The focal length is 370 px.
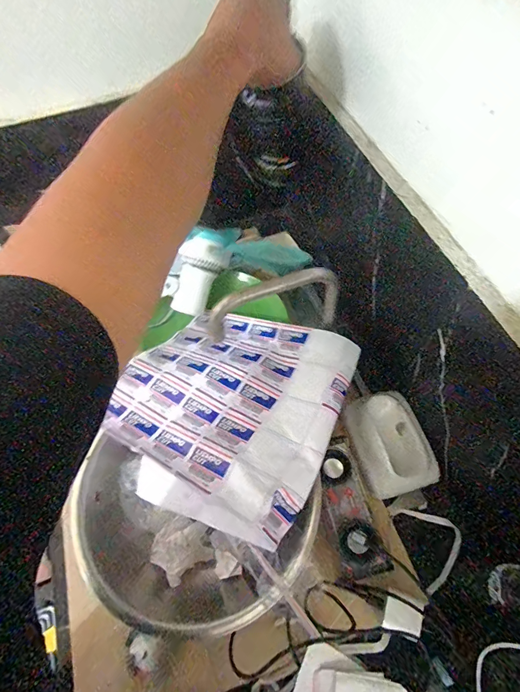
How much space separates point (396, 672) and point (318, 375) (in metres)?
0.349

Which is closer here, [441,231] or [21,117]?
[441,231]

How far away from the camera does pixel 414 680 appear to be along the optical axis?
0.412m

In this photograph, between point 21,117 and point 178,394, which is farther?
point 21,117

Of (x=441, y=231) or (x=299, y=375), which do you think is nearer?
(x=441, y=231)

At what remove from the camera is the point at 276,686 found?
0.420 m

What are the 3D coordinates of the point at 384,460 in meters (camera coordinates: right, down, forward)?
(0.170, 0.156, 0.502)

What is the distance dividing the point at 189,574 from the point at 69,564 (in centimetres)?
15.0

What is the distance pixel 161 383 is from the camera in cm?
51.6

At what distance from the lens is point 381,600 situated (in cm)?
43.9

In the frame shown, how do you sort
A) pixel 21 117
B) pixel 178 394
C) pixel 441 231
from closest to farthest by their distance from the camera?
1. pixel 441 231
2. pixel 178 394
3. pixel 21 117

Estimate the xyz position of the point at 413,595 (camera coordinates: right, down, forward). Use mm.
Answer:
(184, 298, 440)

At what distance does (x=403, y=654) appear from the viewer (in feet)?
1.383

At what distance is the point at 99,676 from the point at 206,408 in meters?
0.329

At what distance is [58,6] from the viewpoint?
44.1cm

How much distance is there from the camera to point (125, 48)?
517 mm

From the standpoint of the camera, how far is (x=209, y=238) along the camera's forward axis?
581 millimetres

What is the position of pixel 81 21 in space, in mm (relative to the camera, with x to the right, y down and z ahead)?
(-226, -412, 467)

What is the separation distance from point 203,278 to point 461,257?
0.384m

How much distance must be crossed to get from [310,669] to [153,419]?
1.137 ft

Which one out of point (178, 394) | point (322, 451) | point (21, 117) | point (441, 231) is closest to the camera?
point (441, 231)

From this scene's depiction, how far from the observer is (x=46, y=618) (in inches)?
20.57

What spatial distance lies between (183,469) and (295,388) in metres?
0.176
